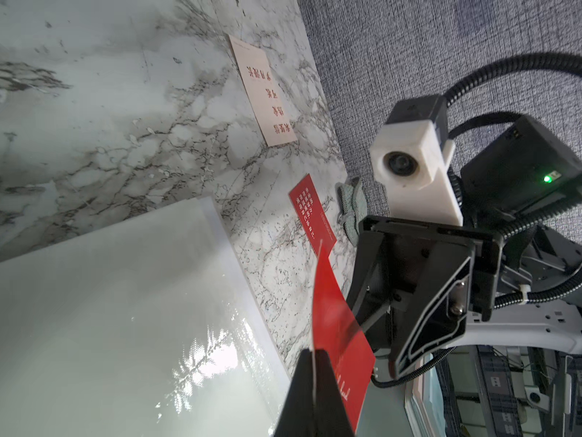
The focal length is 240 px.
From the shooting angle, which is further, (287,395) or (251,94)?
(251,94)

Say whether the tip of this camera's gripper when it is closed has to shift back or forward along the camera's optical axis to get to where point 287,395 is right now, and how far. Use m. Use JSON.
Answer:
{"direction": "back", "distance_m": 0.024}

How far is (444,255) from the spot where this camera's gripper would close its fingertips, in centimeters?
9.6

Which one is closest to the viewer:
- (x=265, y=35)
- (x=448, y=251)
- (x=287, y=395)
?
(x=287, y=395)

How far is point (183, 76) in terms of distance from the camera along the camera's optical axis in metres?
0.259

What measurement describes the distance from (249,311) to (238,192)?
12.4cm

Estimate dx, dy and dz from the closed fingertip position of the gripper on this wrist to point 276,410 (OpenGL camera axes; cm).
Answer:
(-2.2, -14.1, -16.6)

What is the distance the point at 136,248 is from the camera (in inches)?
6.95

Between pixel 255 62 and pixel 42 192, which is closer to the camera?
pixel 42 192

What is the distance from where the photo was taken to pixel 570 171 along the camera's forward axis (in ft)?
0.482

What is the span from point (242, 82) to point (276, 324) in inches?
11.81

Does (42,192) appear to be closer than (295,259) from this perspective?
Yes

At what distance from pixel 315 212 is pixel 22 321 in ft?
1.214

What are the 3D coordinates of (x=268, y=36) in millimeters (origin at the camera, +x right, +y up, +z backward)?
(-37, 294, -430)

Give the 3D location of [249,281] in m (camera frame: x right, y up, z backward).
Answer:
(-0.044, -0.066, -0.274)

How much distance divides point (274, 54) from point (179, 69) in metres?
0.236

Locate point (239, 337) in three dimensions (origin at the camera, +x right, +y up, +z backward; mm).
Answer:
(-48, -108, -239)

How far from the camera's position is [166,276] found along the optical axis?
0.623ft

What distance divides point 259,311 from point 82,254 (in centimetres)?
17.1

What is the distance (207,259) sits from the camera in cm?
22.8

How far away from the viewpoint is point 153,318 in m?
0.175

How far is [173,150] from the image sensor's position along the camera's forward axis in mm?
231

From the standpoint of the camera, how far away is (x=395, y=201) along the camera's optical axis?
162 mm

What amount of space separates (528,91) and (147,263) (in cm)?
72.3

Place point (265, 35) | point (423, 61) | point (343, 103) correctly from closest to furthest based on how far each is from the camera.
point (265, 35) → point (423, 61) → point (343, 103)

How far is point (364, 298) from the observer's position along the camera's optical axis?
167mm

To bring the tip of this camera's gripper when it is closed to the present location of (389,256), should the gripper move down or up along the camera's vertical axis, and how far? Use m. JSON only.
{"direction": "up", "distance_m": 0.025}
